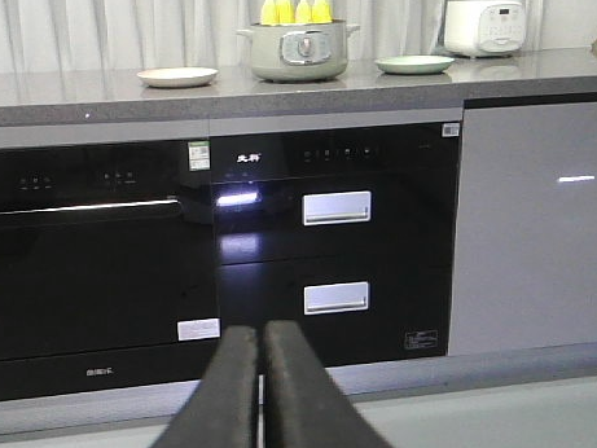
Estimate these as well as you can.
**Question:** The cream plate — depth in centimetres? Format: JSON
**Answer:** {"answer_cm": 159}

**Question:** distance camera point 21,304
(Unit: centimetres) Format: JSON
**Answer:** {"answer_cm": 145}

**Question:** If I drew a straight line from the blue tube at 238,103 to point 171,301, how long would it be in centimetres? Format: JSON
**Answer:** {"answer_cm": null}

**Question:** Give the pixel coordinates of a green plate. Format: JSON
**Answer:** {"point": [415, 64]}

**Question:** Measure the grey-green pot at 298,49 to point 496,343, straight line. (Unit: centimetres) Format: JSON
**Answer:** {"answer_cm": 93}

